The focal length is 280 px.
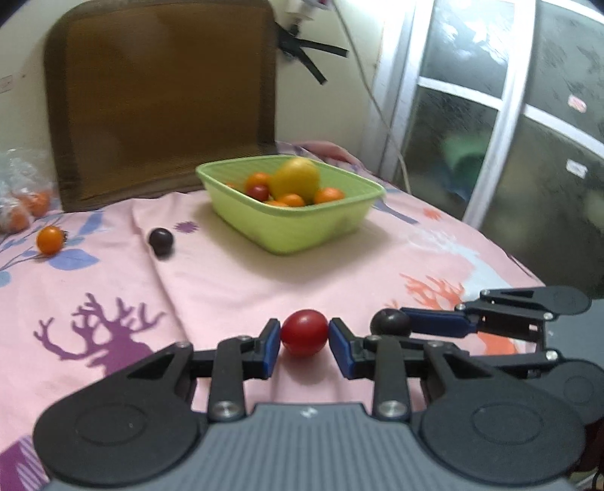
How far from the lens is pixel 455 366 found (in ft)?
0.26

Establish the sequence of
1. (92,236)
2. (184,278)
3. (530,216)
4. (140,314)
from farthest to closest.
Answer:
(530,216), (92,236), (184,278), (140,314)

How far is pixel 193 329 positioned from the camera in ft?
0.54

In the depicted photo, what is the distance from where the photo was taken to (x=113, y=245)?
0.23m

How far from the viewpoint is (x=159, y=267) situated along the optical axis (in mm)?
209

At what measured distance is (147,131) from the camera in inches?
13.44

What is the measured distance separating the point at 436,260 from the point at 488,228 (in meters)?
0.29

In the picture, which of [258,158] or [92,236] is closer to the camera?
[92,236]

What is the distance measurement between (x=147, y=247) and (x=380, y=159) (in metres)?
0.60

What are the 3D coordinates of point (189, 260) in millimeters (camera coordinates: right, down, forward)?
(-104, 1, 230)

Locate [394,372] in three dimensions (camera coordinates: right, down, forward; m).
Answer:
(0.025, 0.033, 0.075)

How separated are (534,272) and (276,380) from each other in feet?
1.78

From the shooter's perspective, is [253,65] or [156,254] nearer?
[156,254]

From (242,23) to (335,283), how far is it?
427mm

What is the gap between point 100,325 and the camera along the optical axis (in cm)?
15.2

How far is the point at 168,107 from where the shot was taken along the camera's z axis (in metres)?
0.34

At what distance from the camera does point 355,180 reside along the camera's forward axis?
342 mm

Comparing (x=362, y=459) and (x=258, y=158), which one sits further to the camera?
(x=258, y=158)

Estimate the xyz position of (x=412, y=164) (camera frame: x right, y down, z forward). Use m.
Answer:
(0.251, -0.229, 0.624)

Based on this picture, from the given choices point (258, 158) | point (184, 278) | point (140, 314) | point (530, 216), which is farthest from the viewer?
point (530, 216)

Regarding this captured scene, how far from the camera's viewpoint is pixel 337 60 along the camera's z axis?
48.4 centimetres

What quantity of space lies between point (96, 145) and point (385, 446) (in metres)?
0.46
